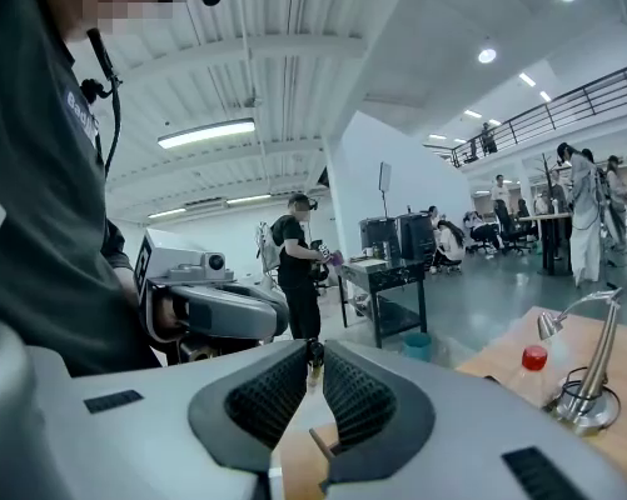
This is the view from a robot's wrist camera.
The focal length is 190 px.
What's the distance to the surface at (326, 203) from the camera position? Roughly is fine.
463 centimeters.
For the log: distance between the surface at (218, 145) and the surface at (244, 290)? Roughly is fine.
345 centimeters.
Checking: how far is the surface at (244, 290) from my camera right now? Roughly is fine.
19 centimeters.
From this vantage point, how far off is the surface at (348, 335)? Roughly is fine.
211 centimeters.
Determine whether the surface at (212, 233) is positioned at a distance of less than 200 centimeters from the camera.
No.
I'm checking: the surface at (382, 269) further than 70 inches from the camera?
No.
